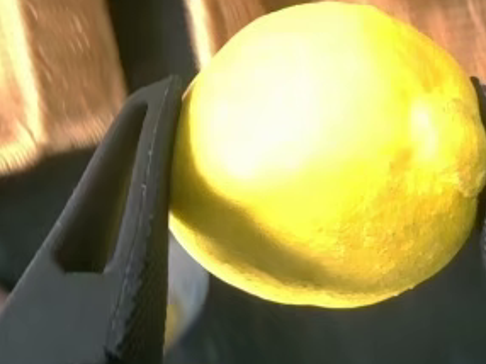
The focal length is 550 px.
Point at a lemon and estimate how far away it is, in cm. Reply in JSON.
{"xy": [333, 148], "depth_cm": 9.8}
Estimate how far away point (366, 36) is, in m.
0.11
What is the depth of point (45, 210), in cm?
33.6
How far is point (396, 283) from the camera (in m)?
0.11
